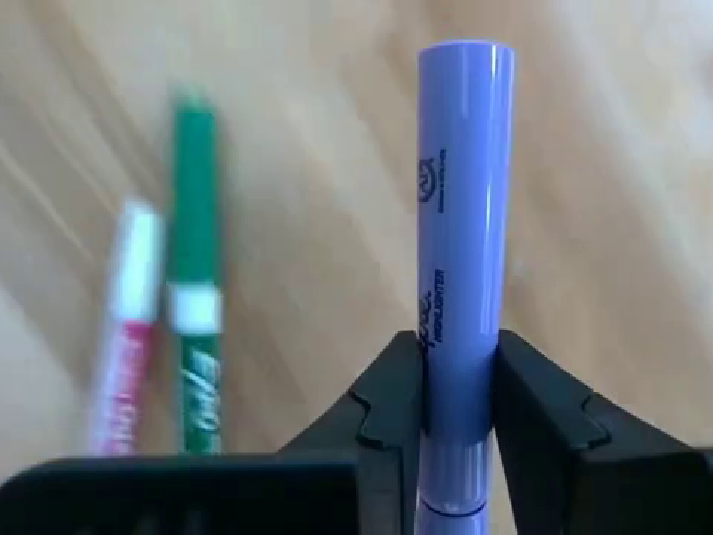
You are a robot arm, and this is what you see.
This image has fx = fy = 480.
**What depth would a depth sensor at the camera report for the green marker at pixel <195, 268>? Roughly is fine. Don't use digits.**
thirteen centimetres

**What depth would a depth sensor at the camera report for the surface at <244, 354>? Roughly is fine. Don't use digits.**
fourteen centimetres

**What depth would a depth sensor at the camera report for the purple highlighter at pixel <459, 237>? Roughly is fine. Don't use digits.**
eight centimetres

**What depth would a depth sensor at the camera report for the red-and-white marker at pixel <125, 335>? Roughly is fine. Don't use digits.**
thirteen centimetres

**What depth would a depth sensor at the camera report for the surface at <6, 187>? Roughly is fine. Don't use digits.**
thirteen centimetres

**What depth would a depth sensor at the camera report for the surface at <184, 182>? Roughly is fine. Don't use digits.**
thirteen centimetres

